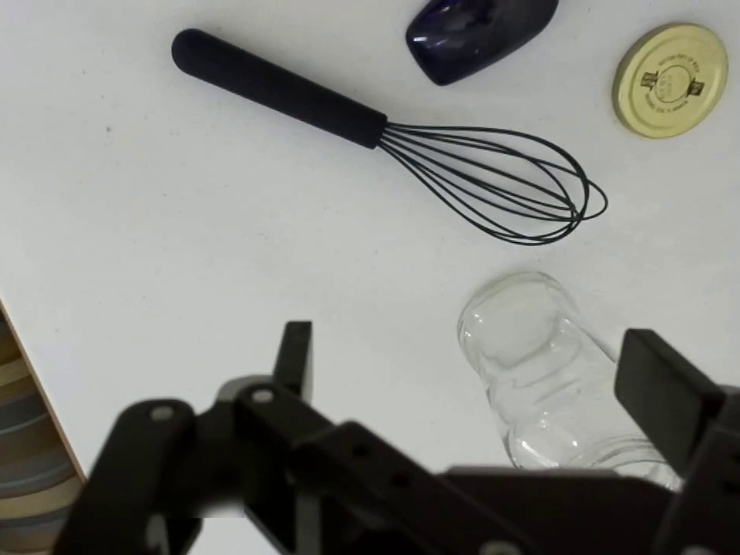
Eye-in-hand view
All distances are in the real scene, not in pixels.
How far is the spot at (546,301) away from the spot at (27,268)? Tell me briefly.
Answer:
Looks like 35 cm.
Find the depth of the spot at (504,211). Tell me briefly.
Answer:
The depth is 37 cm.
Calculate the distance from the spot at (504,211) to the spot at (465,139). Tell me briefly.
Answer:
roughly 6 cm
